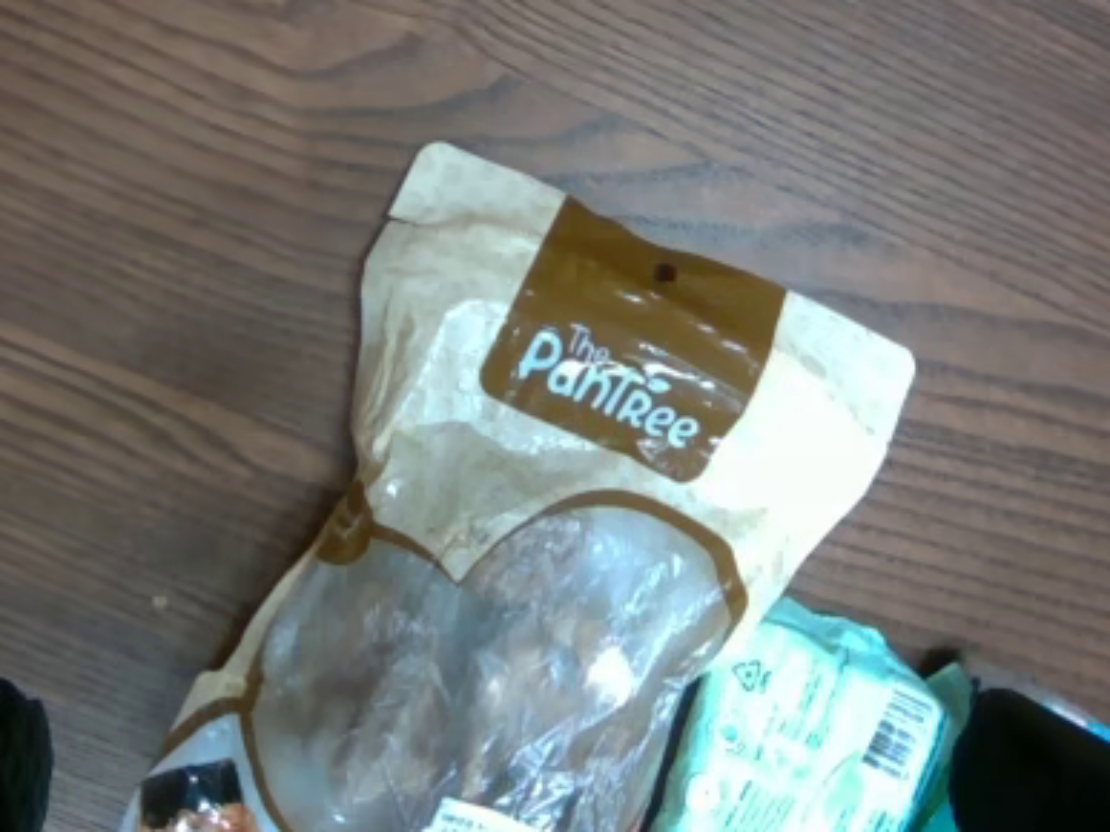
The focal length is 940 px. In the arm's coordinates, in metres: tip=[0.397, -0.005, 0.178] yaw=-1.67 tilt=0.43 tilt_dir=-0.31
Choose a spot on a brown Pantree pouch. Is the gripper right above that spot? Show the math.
Brown Pantree pouch: pixel (629, 414)
Going straight down, the gripper lands at: (429, 512)
Error right in the picture ≈ 0.054 m
Error up in the picture ≈ 0.025 m
Picture right, in the arm's axes = (cos(yaw), sin(yaw)) = (cos(-1.67), sin(-1.67)) = (-0.099, -0.995)
Picture up, in the arm's axes = (-sin(yaw), cos(yaw)) = (0.995, -0.099)
Move = error right · picture right + error up · picture up = 0.054 · (-0.099, -0.995) + 0.025 · (0.995, -0.099) = (0.020, -0.056) m
New position = tip + move = (0.397, -0.005) + (0.020, -0.056) = (0.417, -0.061) m
Length of the move = √(0.020² + (-0.056)²) = 0.059 m
Lined up (within 0.02 m)? 0.059 ≥ 0.02, so no
